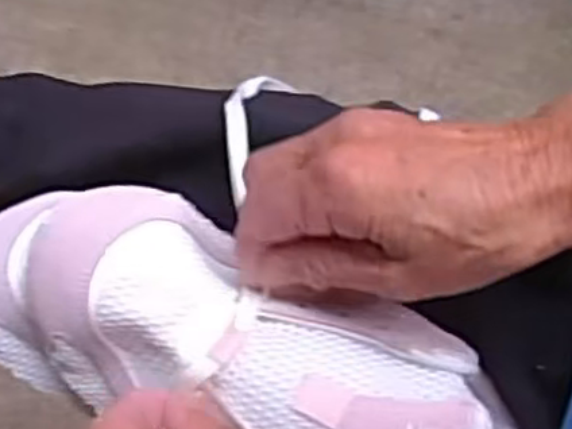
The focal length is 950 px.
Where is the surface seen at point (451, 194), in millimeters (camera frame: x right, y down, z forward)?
(54, -6, 322)

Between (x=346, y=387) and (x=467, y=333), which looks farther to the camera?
(x=467, y=333)

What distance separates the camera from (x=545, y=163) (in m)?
0.325

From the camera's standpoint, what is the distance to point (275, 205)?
0.342m

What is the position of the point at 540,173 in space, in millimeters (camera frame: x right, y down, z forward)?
(84, -13, 324)

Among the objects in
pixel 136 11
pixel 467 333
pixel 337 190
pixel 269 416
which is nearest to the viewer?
pixel 337 190

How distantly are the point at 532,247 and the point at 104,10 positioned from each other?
58.1 cm

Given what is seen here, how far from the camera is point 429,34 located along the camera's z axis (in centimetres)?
84.1

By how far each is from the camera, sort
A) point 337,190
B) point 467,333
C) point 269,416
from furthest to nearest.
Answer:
point 467,333
point 269,416
point 337,190

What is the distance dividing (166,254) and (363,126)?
0.093 meters

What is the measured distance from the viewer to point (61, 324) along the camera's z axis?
14.43 inches

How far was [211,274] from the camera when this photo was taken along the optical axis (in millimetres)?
376

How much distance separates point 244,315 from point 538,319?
0.391ft

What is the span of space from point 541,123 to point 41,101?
1.306 ft

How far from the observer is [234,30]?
82.9 cm

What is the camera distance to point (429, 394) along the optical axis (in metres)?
0.371

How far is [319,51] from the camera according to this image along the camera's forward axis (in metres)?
0.827

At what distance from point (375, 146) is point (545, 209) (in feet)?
0.194

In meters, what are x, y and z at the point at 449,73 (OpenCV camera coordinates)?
(0.138, -0.119, 0.829)

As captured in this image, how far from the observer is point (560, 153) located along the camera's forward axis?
326mm

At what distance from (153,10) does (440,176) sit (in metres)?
0.550
